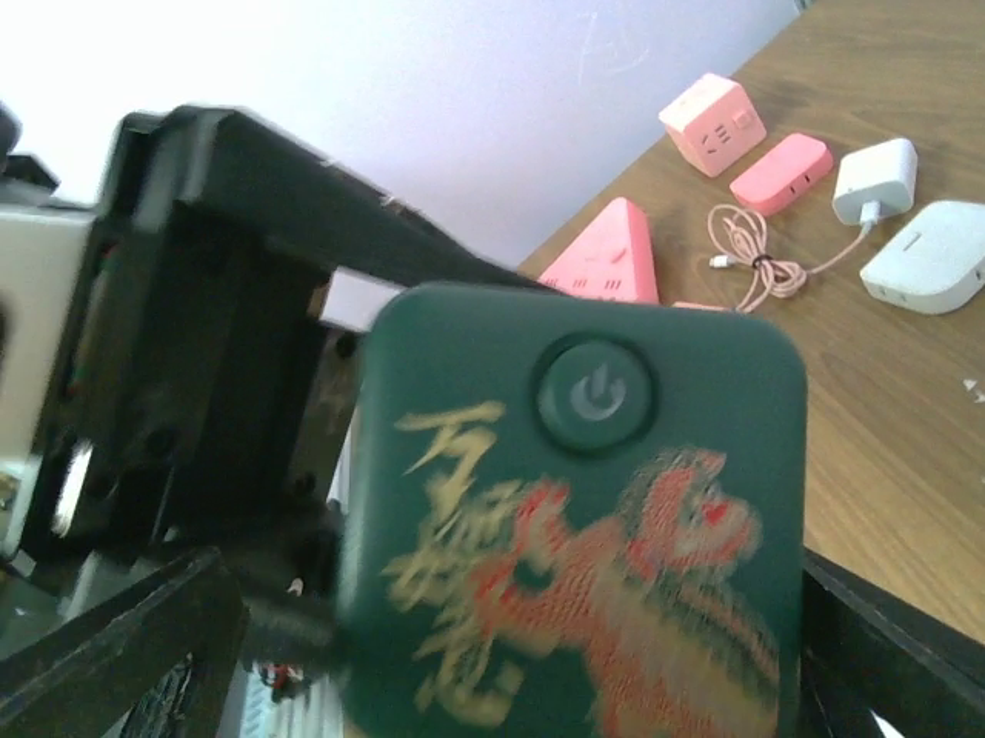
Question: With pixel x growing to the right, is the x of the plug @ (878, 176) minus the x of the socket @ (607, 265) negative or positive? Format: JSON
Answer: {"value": "positive"}

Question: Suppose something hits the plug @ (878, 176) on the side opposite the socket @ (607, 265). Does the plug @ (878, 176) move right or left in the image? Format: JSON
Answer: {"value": "left"}

